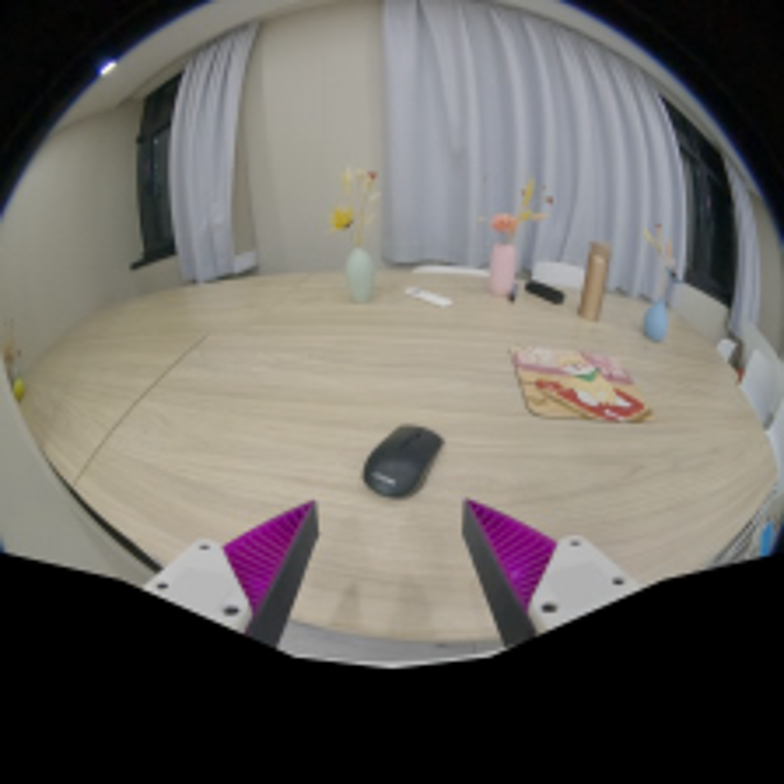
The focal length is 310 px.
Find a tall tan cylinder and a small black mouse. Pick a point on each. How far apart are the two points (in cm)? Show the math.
Tall tan cylinder: pixel (596, 264), depth ≈ 59.2 cm
Small black mouse: pixel (397, 467), depth ≈ 29.7 cm
Offset in the image plane ≈ 64.4 cm
Depth offset = 59.2 - 29.7 = 29.5 cm
Straight-line distance = sqrt(offset in the image plane^2 + depth offset^2) = sqrt(64.4^2 + 29.5^2) = 70.8 cm
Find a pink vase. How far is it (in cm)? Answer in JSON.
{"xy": [502, 264], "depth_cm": 72.3}
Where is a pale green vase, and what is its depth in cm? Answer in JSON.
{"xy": [362, 271], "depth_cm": 67.5}
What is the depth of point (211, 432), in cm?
37.2
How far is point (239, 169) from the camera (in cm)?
101.4
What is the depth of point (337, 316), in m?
0.672
